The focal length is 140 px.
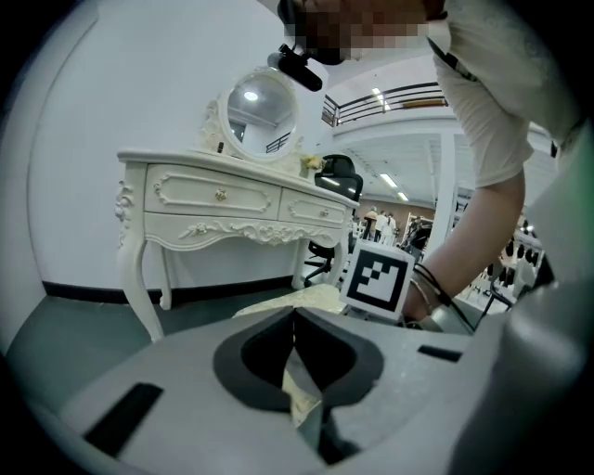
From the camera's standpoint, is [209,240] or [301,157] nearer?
[209,240]

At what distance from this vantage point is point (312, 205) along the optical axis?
0.555m

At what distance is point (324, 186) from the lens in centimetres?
108.3

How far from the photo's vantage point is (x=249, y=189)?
1.301ft

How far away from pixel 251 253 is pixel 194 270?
0.378 m

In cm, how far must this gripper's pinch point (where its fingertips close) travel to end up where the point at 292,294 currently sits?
30.6

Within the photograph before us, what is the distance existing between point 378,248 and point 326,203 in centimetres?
48.2

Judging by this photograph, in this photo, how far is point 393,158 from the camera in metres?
3.096

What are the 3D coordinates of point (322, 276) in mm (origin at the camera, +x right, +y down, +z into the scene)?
(269, 423, 1437)

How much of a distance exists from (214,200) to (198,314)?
28.68 inches

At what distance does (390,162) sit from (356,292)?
15.767 ft

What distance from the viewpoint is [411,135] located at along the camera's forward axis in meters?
1.756

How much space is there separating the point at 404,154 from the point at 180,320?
4688 mm

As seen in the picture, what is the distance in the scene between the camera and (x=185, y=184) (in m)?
0.275

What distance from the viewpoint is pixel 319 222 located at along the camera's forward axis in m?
0.600

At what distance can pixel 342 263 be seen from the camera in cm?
80.4

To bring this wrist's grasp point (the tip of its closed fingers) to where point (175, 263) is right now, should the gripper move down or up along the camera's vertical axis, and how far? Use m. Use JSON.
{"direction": "down", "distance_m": 0.098}

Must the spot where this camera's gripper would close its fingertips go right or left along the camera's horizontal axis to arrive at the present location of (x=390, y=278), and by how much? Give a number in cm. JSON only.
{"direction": "right", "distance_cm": 8.4}

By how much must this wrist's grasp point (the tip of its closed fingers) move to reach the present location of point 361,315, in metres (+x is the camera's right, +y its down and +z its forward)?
(0.064, 0.035, 0.026)

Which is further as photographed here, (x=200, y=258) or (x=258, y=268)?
(x=258, y=268)

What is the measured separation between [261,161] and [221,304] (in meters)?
0.926

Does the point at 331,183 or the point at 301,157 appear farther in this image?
the point at 331,183

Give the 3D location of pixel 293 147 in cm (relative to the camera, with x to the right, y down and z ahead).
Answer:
(-2.3, -60.9, 84.6)

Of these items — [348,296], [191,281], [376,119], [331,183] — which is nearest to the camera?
[348,296]

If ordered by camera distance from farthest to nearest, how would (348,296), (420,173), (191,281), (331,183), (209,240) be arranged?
(420,173) > (331,183) > (191,281) > (209,240) > (348,296)

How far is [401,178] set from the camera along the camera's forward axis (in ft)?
12.921

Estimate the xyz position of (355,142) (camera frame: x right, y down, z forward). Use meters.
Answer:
(1.325, -2.177, 2.709)
